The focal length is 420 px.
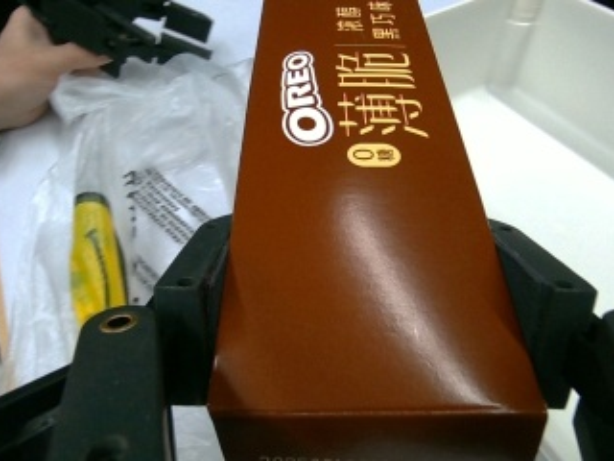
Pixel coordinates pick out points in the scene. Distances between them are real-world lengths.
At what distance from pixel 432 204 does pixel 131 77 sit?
31.4cm

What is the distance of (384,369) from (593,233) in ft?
0.82

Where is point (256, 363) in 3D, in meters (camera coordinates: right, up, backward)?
(-0.009, -0.024, -0.076)

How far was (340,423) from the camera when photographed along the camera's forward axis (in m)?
0.07

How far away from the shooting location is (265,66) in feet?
0.50

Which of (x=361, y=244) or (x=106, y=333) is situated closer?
(x=106, y=333)

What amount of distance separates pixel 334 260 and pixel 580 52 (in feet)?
0.96

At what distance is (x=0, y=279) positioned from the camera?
27.1 centimetres

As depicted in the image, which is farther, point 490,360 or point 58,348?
point 58,348

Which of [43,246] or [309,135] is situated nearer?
[309,135]

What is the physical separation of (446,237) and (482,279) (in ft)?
0.04

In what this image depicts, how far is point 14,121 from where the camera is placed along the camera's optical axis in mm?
349

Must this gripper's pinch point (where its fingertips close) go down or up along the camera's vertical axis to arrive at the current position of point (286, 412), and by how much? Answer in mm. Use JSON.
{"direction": "down", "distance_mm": 24}

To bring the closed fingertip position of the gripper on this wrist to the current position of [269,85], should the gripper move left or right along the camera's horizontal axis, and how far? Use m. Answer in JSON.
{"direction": "left", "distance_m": 0.024}

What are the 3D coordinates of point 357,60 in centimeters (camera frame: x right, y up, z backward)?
(1.9, 6.3, -15.4)

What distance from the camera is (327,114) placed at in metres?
0.13

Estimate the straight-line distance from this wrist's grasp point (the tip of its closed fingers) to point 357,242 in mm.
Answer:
22

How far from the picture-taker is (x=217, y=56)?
411 mm

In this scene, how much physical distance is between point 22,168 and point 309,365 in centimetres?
34.8

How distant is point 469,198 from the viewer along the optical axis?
0.10m

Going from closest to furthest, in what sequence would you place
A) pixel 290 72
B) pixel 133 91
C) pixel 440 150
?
pixel 440 150
pixel 290 72
pixel 133 91

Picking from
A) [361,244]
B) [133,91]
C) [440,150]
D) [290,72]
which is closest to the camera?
[361,244]

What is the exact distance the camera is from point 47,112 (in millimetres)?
368

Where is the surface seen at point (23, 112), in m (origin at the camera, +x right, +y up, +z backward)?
(-0.231, 0.096, -0.344)

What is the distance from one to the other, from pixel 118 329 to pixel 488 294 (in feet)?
0.22

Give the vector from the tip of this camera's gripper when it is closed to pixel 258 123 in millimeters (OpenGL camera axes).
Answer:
(-26, 38, -13)

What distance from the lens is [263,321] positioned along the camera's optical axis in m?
0.08
